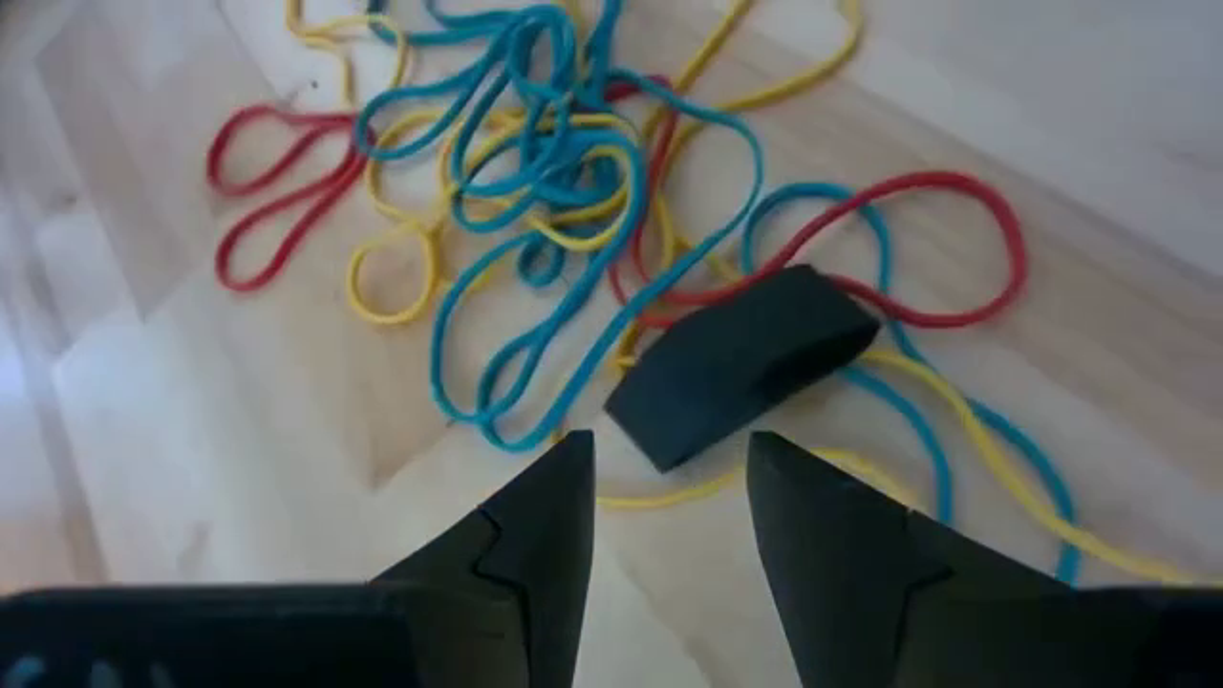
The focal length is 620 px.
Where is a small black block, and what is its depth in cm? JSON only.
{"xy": [746, 360], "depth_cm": 11.4}
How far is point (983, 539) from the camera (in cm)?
11.2
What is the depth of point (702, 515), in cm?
13.1
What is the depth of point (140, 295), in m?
0.225
